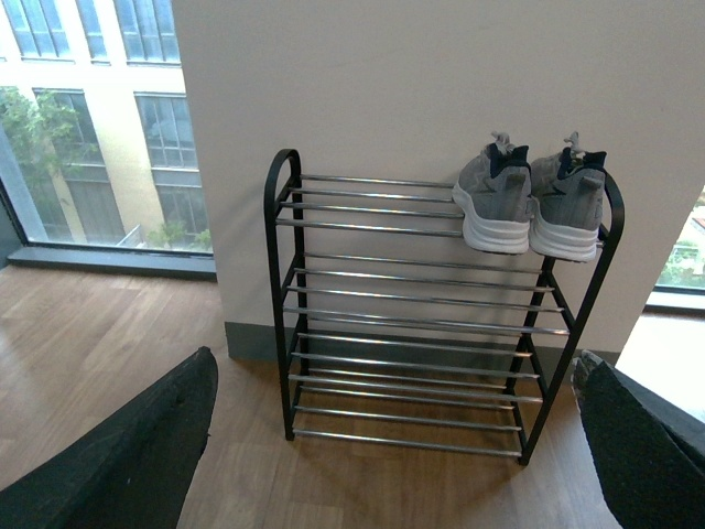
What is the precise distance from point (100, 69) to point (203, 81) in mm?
609

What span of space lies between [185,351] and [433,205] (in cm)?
68.1

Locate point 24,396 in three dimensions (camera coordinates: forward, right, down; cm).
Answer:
(90.7, -68.2, 26.0)

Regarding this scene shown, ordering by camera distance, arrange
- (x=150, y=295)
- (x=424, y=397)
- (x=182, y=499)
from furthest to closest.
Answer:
(x=150, y=295), (x=424, y=397), (x=182, y=499)

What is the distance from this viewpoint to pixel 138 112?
1.142 m

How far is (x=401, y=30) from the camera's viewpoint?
0.598 metres

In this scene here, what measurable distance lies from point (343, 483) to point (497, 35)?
2.417ft

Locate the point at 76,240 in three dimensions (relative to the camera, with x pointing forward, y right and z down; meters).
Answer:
(1.385, -0.875, -0.096)

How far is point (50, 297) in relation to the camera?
1.199m

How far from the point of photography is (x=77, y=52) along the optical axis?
1.074 m

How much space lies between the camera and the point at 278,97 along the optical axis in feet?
2.217

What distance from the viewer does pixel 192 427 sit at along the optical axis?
8.7 cm

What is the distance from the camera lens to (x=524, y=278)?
809 millimetres

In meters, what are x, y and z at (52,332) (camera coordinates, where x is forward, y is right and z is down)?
(1.074, -0.739, 0.151)

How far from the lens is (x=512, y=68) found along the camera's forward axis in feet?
1.971

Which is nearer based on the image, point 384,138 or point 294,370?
point 384,138

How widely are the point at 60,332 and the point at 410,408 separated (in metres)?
0.869

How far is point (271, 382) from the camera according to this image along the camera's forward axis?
93.3 centimetres

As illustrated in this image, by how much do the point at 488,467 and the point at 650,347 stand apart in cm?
53.9

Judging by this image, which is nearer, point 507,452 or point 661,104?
point 661,104

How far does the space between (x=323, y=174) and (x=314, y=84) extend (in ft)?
0.472

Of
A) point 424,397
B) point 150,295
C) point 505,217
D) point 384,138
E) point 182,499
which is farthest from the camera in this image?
point 150,295

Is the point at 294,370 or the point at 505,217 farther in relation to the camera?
the point at 294,370
